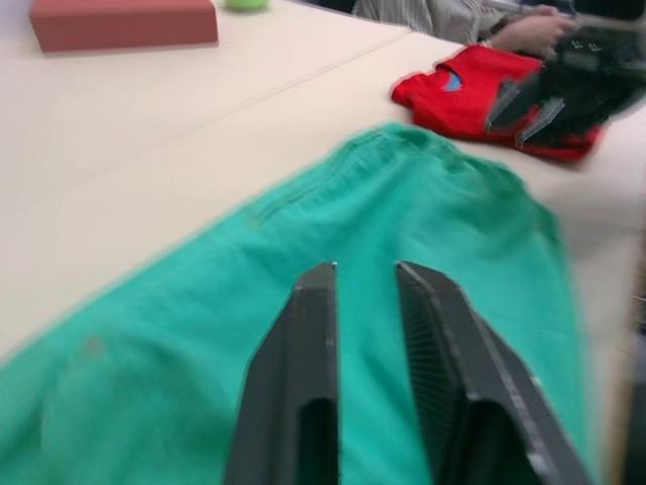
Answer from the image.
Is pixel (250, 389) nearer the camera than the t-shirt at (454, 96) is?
Yes.
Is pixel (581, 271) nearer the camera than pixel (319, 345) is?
No.
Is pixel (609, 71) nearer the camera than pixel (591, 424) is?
No.
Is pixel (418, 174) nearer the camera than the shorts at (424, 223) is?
No.
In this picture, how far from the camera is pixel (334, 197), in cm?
28.3
